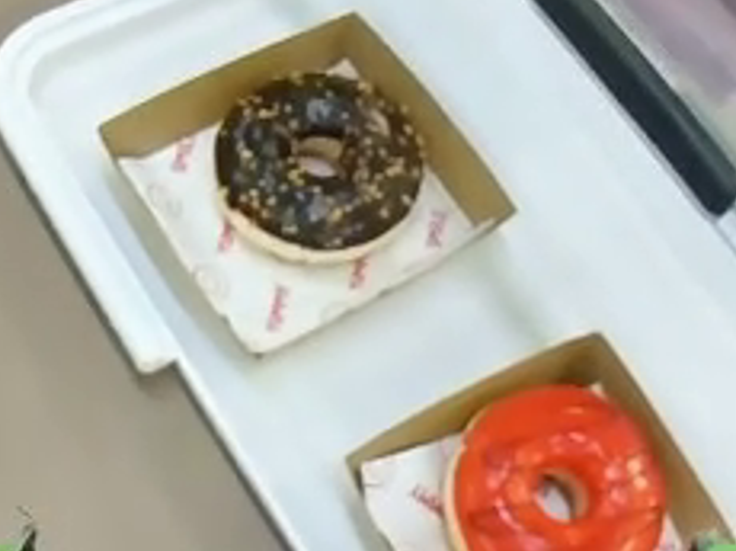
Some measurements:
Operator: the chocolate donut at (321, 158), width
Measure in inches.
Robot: About 3.6 in across.
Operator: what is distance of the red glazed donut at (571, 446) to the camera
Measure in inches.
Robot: About 17.8 in from the camera.
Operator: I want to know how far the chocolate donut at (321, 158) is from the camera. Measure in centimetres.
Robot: 51.1 cm from the camera.
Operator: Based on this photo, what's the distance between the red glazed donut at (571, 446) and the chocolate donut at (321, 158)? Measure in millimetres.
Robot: It's about 166 mm.
